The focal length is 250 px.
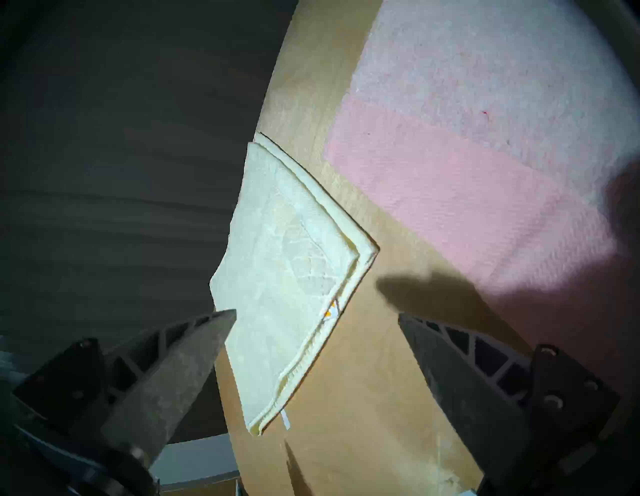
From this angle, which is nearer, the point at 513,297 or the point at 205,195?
the point at 513,297

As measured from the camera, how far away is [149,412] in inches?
2.23

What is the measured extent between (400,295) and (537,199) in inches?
3.47

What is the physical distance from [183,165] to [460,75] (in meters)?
0.990

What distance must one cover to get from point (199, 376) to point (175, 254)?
3.855 ft

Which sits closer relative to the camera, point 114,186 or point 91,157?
point 91,157

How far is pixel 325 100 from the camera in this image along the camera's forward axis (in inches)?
8.89

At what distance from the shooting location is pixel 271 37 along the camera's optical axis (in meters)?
0.720

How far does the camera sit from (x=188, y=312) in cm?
133.1

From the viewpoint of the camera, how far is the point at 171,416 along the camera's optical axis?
65 millimetres

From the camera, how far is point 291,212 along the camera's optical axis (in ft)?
0.827

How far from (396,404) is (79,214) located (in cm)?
119.5

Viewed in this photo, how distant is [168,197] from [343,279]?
3.252ft

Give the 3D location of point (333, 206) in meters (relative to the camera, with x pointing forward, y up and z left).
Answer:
(0.202, 0.033, -0.014)

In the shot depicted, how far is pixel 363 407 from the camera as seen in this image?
0.167 meters

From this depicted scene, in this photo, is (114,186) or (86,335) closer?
(114,186)

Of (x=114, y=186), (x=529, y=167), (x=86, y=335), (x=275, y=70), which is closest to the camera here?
(x=529, y=167)

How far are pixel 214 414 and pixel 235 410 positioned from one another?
5.171 ft

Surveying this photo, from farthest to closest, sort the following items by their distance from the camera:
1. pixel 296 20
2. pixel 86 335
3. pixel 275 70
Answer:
pixel 86 335 → pixel 275 70 → pixel 296 20

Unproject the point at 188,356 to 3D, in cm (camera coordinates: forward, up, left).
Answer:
(7.5, -3.7, 4.2)

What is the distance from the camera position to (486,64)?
9.8 centimetres

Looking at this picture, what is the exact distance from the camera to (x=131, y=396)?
0.051 metres

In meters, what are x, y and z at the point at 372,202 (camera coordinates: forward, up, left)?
(0.170, 0.031, -0.039)
